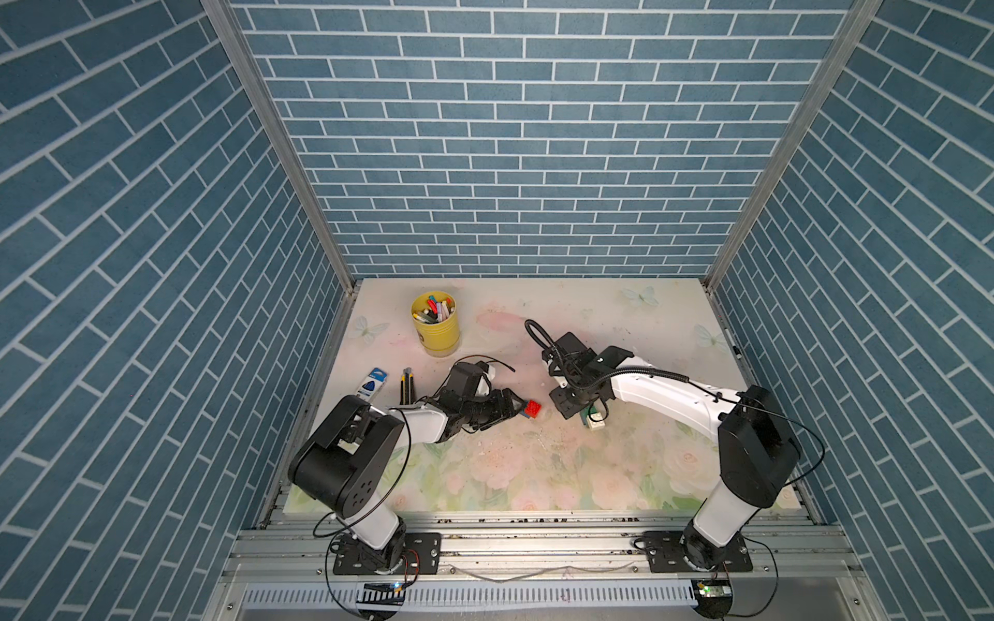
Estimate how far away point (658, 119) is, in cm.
87.6
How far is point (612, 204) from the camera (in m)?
1.05
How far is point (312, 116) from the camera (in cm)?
86.7
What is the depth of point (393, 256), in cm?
118.8
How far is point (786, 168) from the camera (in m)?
0.94
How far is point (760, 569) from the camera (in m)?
0.74
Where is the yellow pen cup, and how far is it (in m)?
(435, 314), 1.010 m
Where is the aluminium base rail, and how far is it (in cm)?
(493, 565), 74.3 cm
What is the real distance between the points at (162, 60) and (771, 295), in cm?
134.0
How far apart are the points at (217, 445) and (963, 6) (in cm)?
142.4
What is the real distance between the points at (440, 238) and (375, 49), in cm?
48.2
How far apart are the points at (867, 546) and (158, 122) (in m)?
1.45
